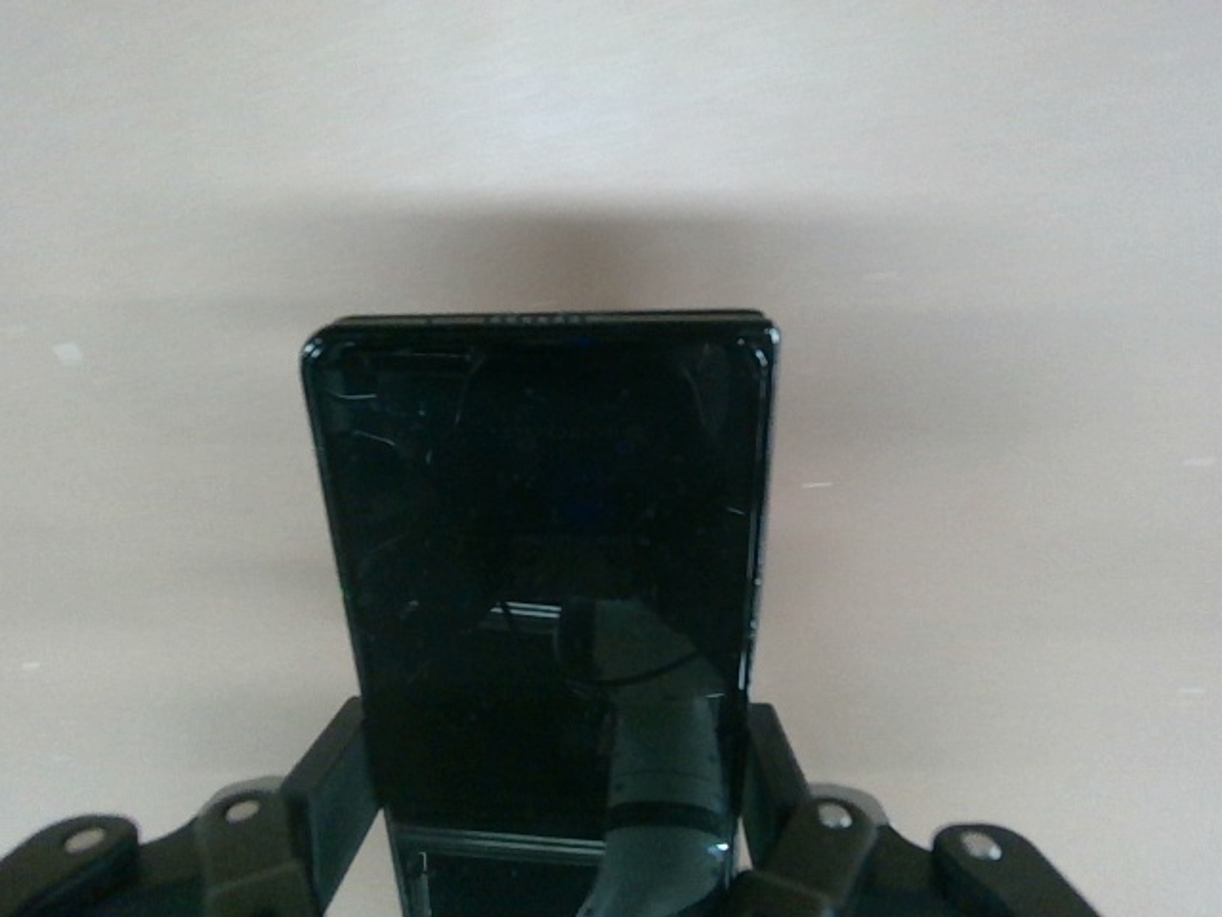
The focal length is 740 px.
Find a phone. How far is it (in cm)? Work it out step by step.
Pixel: (545, 482)
Edge pixels: (348, 614), (755, 614)
Size in pixels = 755 − 348 = 407 px
Real size ≈ 6.7 cm
Distance = focal length × real size / size in pixels = 740 × 6.7 / 407 = 12.2 cm
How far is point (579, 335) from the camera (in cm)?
10.6
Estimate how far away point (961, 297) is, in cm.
19.8
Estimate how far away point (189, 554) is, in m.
0.222
